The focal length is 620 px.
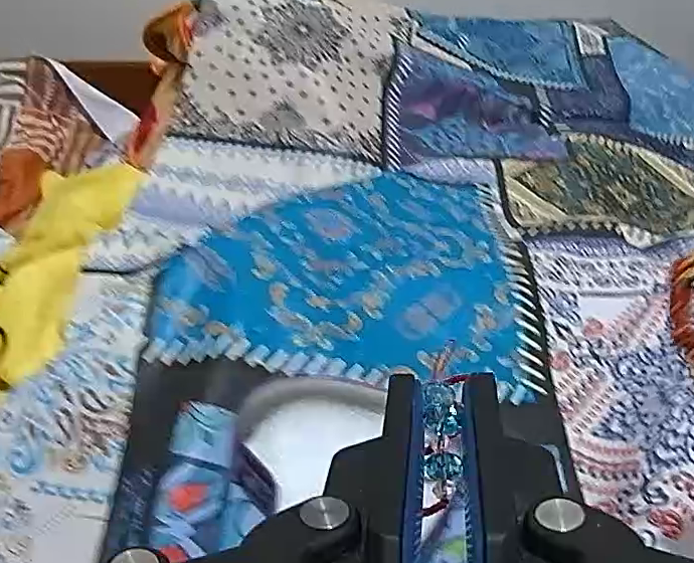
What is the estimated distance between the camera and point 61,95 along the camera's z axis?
87.2 cm

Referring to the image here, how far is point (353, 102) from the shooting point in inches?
24.34

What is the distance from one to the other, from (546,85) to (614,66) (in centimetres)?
12.2

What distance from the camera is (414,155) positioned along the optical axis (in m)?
0.631

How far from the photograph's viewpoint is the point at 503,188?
516mm

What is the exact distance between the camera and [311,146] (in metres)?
0.591

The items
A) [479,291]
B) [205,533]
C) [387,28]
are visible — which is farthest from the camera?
[387,28]

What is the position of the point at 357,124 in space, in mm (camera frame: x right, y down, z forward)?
(9, -158, 611)

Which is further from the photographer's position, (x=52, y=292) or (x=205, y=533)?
(x=52, y=292)

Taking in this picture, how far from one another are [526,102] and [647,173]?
0.724ft

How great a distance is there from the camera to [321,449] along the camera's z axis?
25.8 cm

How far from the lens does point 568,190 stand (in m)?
0.514

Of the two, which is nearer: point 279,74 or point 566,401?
point 566,401

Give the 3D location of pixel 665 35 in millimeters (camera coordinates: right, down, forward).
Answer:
(873, -688, 1464)

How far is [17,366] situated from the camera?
373 millimetres

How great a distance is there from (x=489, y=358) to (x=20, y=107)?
2.773ft

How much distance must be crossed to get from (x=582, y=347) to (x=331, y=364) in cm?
15.3

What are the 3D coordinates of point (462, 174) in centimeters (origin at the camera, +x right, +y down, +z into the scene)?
(10.1, -9.4, 53.3)

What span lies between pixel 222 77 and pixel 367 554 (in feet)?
1.962

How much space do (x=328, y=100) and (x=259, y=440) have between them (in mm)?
425

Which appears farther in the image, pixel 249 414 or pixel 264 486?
pixel 249 414

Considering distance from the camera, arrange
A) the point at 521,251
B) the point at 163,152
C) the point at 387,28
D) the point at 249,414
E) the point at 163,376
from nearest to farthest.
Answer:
the point at 249,414 < the point at 163,376 < the point at 521,251 < the point at 163,152 < the point at 387,28

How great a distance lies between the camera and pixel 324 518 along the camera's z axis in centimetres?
8.0
